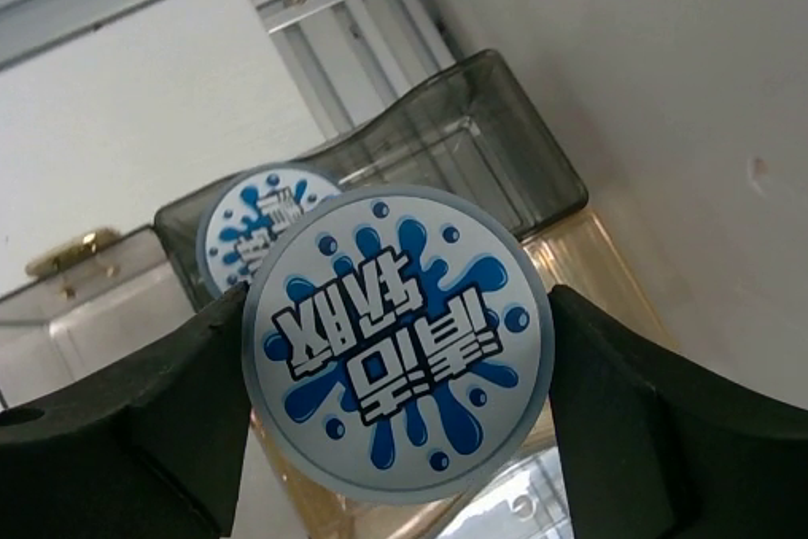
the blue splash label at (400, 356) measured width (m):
0.058
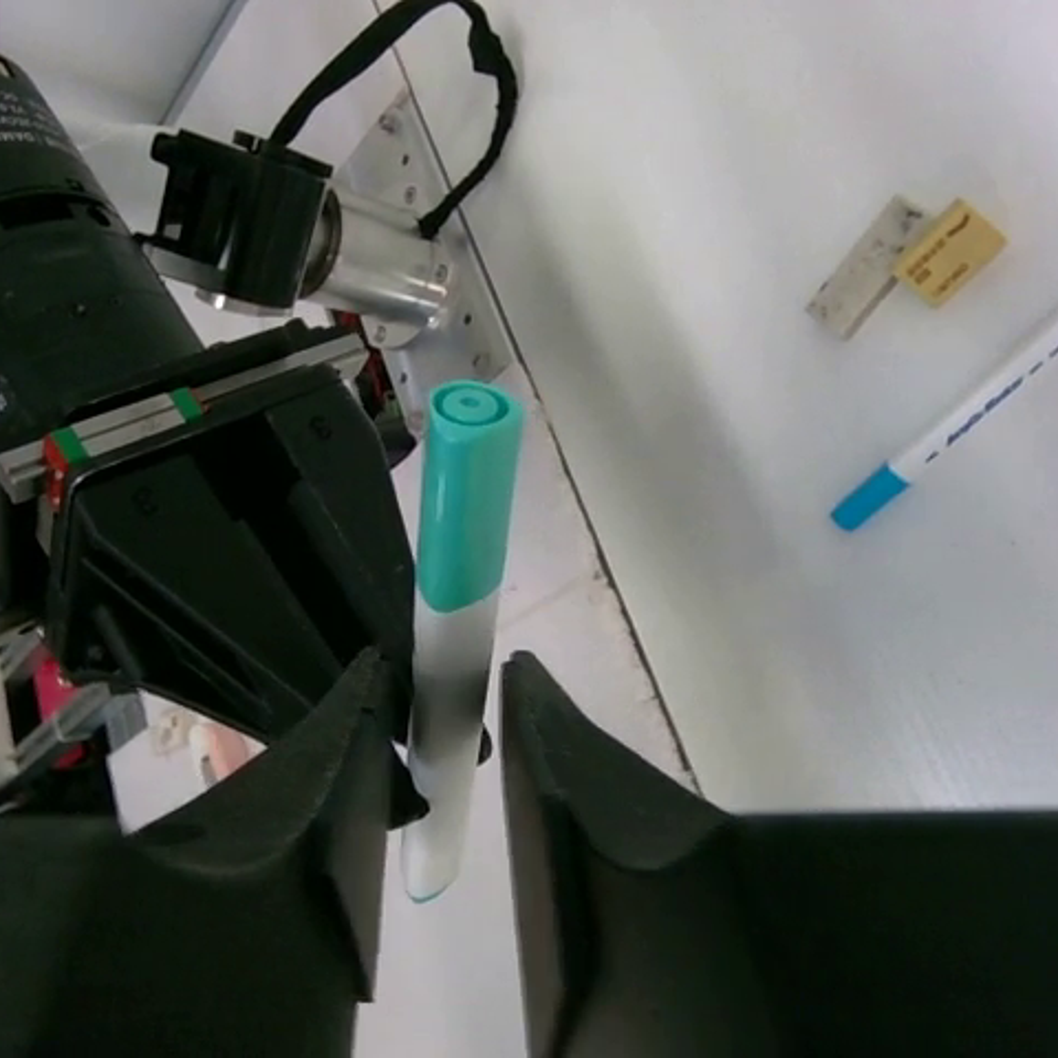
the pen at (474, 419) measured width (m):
0.011
